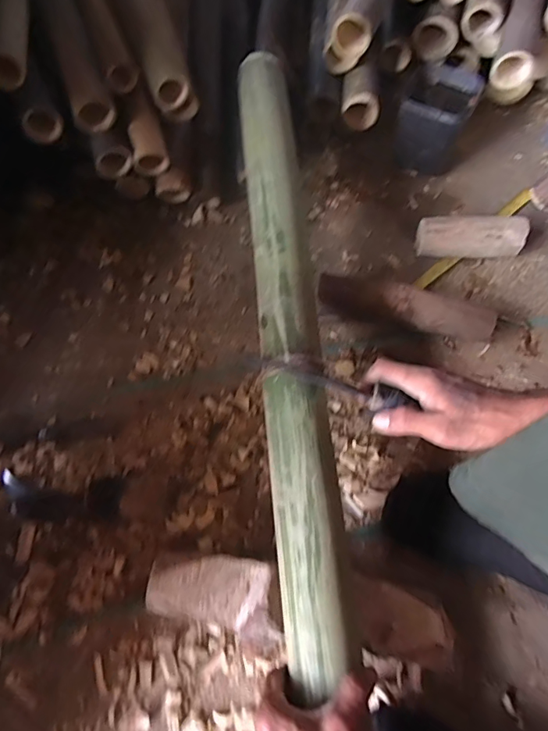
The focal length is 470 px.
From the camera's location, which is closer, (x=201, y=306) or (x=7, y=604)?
(x=7, y=604)

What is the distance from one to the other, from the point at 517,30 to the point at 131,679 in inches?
39.97

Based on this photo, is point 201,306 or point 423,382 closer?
point 423,382

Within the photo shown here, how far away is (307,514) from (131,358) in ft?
1.26

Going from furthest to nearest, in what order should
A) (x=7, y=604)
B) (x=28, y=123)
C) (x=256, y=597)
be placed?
(x=28, y=123)
(x=7, y=604)
(x=256, y=597)

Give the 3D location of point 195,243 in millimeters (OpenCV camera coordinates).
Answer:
(-131, -204, 779)

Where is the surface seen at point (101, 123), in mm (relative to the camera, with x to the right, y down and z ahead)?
(-238, -332, 640)

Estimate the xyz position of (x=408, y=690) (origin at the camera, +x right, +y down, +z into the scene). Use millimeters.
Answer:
(146, 352, 503)

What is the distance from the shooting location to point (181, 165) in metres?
0.76

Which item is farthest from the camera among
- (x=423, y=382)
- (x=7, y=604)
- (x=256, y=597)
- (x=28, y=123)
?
(x=28, y=123)

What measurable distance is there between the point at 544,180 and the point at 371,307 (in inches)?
13.75

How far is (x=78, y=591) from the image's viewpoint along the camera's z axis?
1.830 ft

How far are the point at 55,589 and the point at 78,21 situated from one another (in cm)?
76.5

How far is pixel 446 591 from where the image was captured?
0.55 meters

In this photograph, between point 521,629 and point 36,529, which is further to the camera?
point 36,529

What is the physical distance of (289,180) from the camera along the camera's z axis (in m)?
0.59

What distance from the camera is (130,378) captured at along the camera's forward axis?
68.4 centimetres

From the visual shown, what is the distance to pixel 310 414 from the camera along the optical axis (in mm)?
489

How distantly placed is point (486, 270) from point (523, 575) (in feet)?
1.46

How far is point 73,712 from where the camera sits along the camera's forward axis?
511 millimetres

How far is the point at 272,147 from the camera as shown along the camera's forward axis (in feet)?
1.96

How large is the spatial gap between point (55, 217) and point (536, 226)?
793 mm

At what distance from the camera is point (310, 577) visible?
1.425 feet
